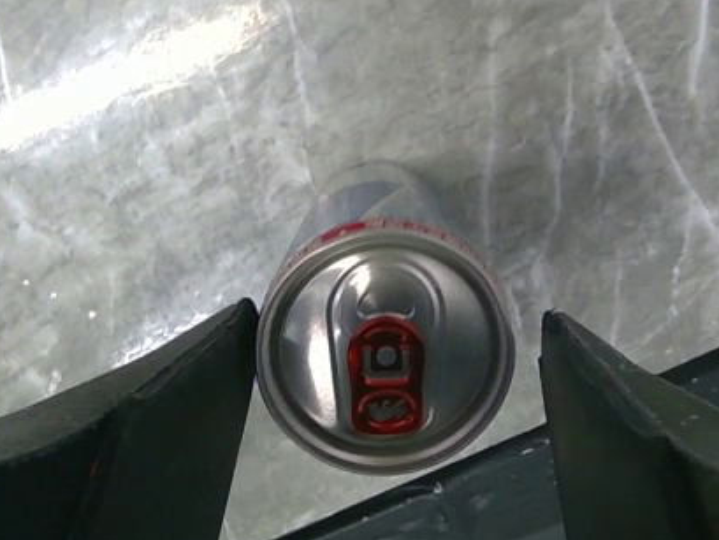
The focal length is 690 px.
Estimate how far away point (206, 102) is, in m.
0.251
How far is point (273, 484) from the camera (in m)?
0.284
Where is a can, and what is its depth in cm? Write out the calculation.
Pixel: (385, 335)
Opposite edges: (270, 411), (477, 253)
Apparent span = sqrt((477 - 270)^2 + (411 - 253)^2) = 260 px
Physical span: about 5.1 cm
Depth = focal length * physical span / apparent span = 690 * 5.1 / 260 = 13.5 cm
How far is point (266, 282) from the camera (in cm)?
26.6
